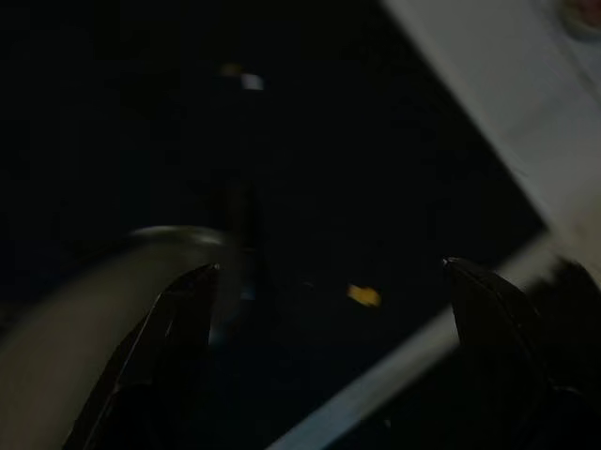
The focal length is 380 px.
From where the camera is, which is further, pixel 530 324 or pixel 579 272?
pixel 579 272

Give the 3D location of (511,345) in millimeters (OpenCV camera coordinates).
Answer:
(41, 25, 74)

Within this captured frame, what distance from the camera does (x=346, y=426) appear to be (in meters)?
0.592

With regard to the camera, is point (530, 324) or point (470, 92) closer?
point (530, 324)

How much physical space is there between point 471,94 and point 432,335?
0.395 metres

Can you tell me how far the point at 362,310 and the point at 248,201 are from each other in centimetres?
25.1

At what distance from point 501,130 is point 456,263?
0.599 m

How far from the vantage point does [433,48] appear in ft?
2.028

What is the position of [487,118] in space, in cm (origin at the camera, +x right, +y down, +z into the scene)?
(30.2, -16.6, 61.0)

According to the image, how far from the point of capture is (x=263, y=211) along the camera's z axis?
1.987ft

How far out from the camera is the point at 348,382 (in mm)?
595

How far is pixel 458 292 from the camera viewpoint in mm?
102

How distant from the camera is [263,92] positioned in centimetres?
63.2

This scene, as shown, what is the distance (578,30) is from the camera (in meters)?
0.585

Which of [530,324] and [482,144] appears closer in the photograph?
[530,324]

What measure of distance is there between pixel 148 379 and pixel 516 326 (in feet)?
0.233

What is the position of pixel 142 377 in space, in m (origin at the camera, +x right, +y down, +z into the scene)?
(-0.029, 0.029, 0.069)

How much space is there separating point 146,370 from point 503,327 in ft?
0.233

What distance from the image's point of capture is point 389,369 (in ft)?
1.941

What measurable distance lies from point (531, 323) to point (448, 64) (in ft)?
2.098

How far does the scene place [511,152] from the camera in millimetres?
606
